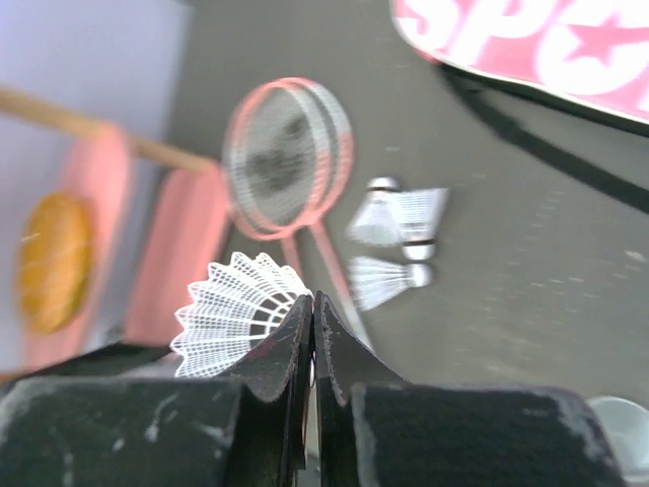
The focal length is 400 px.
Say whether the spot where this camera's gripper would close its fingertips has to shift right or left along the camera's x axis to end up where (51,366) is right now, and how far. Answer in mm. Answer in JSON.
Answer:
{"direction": "left", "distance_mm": 204}

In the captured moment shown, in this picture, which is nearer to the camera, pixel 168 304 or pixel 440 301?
pixel 440 301

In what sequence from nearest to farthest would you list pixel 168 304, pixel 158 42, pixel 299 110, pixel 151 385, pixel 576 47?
1. pixel 151 385
2. pixel 576 47
3. pixel 299 110
4. pixel 168 304
5. pixel 158 42

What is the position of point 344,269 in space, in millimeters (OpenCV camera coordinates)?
(26, 29, 515)

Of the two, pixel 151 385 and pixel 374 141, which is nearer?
pixel 151 385

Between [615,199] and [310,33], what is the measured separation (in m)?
0.466

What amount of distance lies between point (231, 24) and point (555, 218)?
24.94 inches

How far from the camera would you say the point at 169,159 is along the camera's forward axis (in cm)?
60.0

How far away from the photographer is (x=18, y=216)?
671 millimetres

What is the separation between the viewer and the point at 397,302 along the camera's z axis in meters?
0.469

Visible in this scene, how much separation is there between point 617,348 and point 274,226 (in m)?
0.424

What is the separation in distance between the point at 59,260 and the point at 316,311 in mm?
539

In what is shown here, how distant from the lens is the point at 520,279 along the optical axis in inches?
15.60

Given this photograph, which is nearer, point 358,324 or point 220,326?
point 220,326

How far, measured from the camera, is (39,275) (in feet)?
1.834

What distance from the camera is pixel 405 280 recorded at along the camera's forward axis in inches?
18.12

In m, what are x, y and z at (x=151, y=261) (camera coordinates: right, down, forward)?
(-0.311, 0.026, 0.713)

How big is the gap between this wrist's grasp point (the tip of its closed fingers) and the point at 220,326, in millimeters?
47

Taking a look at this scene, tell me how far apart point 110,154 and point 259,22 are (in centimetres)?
35.1

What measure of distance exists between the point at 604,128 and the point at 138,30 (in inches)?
32.26

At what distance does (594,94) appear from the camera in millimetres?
361

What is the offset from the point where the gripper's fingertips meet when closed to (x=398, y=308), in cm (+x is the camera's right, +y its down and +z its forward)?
(9.0, 5.3, 31.8)

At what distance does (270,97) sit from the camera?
2.039 feet

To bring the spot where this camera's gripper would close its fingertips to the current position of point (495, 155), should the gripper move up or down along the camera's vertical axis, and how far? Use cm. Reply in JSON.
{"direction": "up", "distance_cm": 11.8}

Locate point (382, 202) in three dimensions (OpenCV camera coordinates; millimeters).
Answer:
(68, -52, 464)

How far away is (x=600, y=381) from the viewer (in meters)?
0.350

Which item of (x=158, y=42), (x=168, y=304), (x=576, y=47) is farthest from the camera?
(x=158, y=42)
